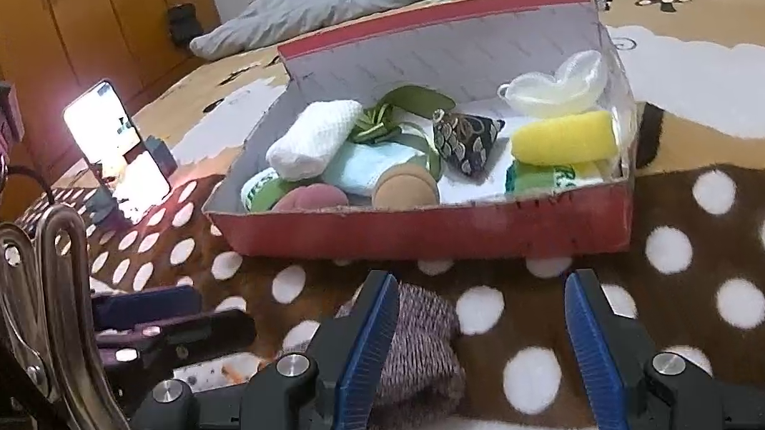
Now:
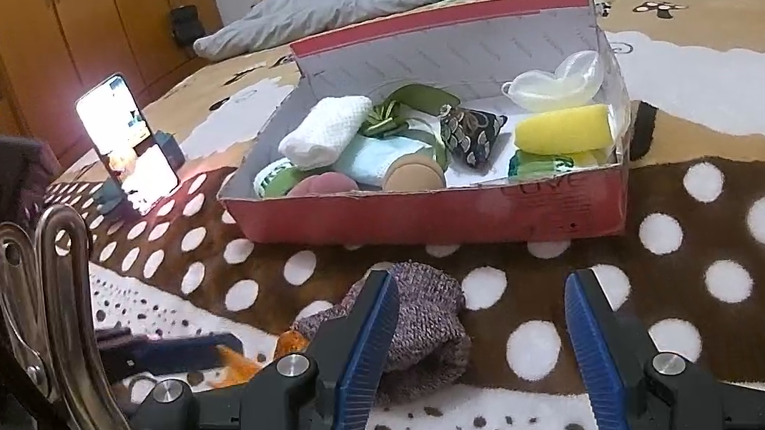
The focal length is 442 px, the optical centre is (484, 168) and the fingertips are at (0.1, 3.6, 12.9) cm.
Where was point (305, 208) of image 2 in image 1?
[291, 223]
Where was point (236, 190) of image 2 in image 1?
[222, 202]
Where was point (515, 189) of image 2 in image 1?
[511, 206]
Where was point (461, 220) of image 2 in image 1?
[455, 235]
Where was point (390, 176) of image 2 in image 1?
[380, 187]
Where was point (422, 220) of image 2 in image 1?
[413, 236]
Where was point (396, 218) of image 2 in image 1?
[386, 234]
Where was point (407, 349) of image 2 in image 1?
[397, 386]
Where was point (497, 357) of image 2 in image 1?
[494, 387]
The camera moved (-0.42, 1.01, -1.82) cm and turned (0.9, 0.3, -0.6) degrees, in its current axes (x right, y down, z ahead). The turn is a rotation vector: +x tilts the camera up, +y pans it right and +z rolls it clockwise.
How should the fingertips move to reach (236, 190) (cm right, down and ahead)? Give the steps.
In image 1: (222, 202)
Lens distortion: too large to triangulate
Depth ~ 29.8 cm
Right of the camera ~ -19.0 cm
Down from the camera ~ 1.7 cm
Offset = (right, down, depth) - fingertips = (-19.0, 1.7, 29.8) - (0.1, 3.6, 12.9) = (-19.1, -1.9, 16.9) cm
Between the fingers? no
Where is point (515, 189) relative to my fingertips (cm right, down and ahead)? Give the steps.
In image 1: (511, 206)
Lens distortion: small
With the camera's turn undone = (511, 206) rotated by (-0.9, -0.3, 0.6) degrees = (508, 213)
Shift in y = 213 - 189 = 24 px
Pixels from centre = 213 - 168 = 45 px
Depth = (focal length * move down - pixels from centre * move ahead) / shift = (442 * 1.01 - 45 * (-1.82)) / 24 = (446.42 - (-81.9)) / 24 = 528.32 / 24 = 22.0 cm
Right of the camera = (x - centre x) * depth / focal length = (515 - 484) * 22.0 / 442 = 1.5 cm
Down from the camera = (y - centre y) * depth / focal length = (189 - 168) * 22.0 / 442 = 1.0 cm
Offset = (right, down, depth) - fingertips = (1.5, 1.0, 22.0) - (0.1, 3.6, 12.9) = (1.4, -2.6, 9.1) cm
Between the fingers? no
